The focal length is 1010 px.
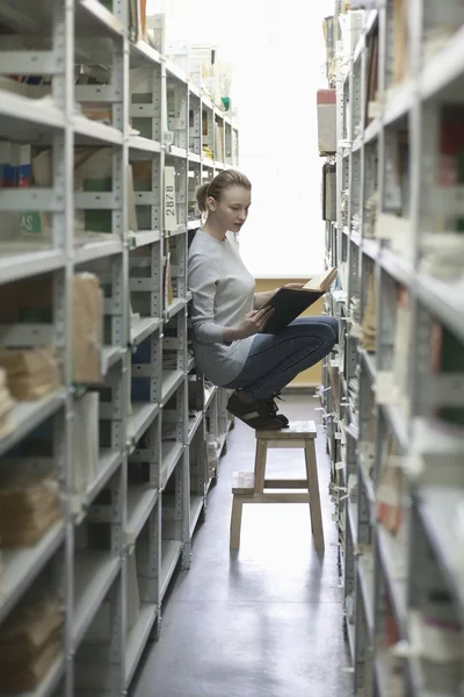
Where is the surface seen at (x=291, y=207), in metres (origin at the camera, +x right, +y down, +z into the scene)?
(0.53, -1.24, 8.88)

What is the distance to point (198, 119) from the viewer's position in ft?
16.9

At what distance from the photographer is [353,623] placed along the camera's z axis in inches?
144

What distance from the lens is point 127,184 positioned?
10.1ft

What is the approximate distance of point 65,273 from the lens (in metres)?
2.32

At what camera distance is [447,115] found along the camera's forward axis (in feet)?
6.47

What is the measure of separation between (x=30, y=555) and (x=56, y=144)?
923 mm

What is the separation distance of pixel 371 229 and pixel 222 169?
3.77 m

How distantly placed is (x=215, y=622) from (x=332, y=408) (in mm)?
2383

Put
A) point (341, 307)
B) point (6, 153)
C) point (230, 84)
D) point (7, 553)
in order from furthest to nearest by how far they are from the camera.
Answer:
1. point (230, 84)
2. point (341, 307)
3. point (6, 153)
4. point (7, 553)

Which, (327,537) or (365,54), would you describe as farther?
(327,537)

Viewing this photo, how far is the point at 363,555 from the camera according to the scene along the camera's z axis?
315cm

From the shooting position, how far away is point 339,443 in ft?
17.3

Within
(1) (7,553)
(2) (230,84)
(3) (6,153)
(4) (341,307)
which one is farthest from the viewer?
(2) (230,84)

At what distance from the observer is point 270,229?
8.95 m

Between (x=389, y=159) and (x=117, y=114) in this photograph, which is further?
(x=117, y=114)

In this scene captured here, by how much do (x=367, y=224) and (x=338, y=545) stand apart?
7.36ft

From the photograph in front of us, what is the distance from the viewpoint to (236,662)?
3678mm

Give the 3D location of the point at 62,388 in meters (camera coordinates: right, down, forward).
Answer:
(-0.40, 0.09, 2.35)

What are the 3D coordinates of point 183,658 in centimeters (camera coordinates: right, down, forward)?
(-18, 113, 369)

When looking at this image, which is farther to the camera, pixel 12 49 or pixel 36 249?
pixel 12 49

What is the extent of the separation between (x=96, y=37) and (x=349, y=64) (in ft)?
4.49

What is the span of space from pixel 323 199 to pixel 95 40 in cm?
354
